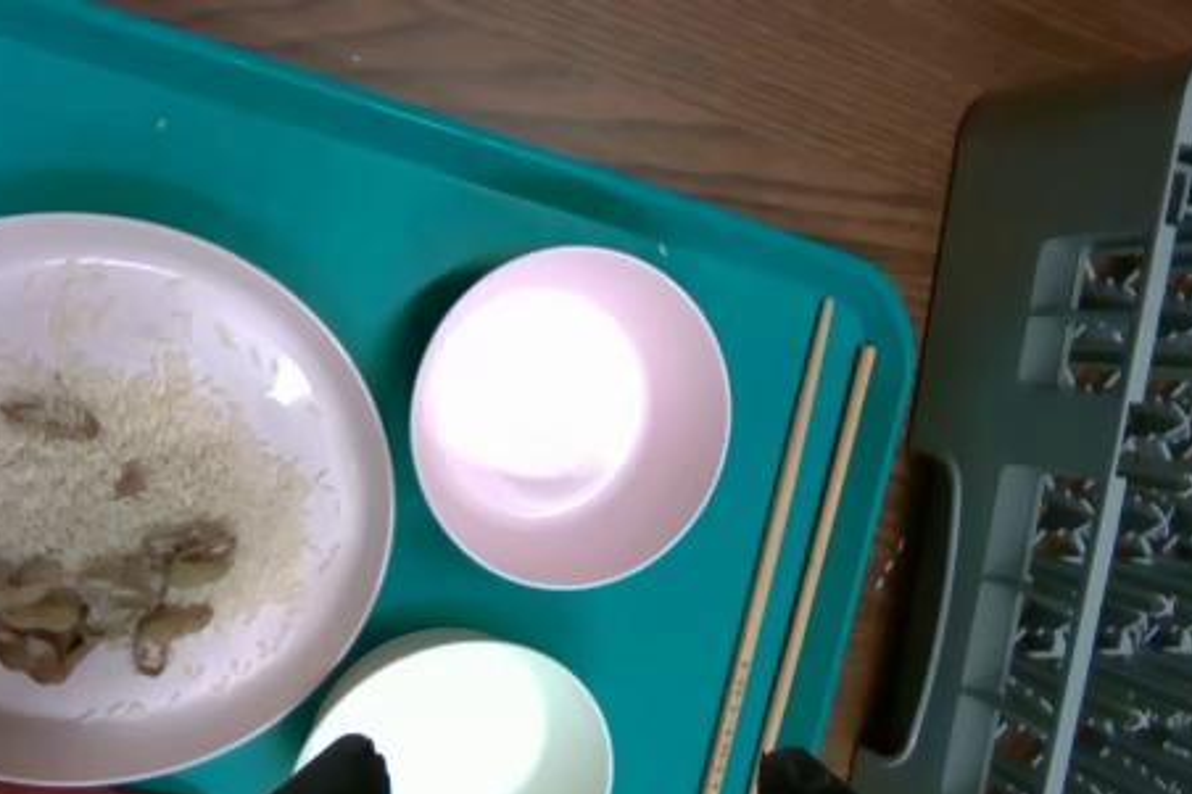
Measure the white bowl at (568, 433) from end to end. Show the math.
True size ≈ 11.9 cm
Endpoints: (570, 249), (570, 586)
Apparent size = 586 - 249 = 337 px
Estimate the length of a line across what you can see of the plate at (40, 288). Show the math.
True size ≈ 18.4 cm
Endpoints: (61, 214), (61, 782)
Apparent size = 782 - 214 = 568 px
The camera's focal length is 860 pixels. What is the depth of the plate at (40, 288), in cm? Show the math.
Distance = focal length × true size / apparent size = 860 × 18.4 / 568 = 27.9 cm
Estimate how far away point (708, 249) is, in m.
0.354
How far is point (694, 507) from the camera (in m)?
0.319
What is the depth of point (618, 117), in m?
0.336
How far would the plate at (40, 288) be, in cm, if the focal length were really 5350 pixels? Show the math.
Distance = focal length × true size / apparent size = 5350 × 18.4 / 568 = 173.3 cm
